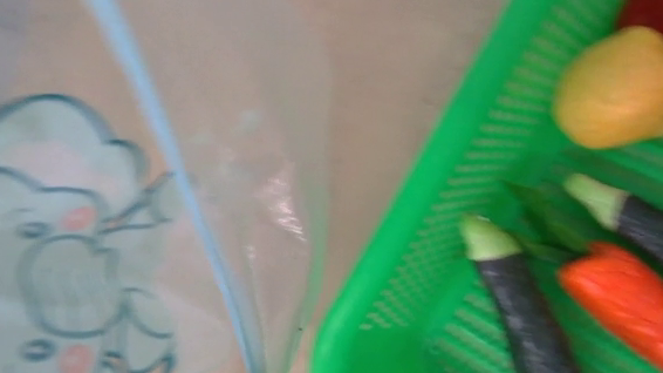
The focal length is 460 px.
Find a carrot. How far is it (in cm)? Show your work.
Location: (612, 284)
Endpoints: (604, 327), (652, 271)
Apparent size = sqrt((652 - 604)^2 + (327 - 271)^2) = 74 px
Real size: about 3.6 cm
Depth = focal length * real size / apparent size = 460 * 3.6 / 74 = 22.4 cm
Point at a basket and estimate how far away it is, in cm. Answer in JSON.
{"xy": [411, 337], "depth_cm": 30.1}
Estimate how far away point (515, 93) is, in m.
0.223
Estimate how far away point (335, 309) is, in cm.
24.1
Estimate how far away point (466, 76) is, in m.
0.210
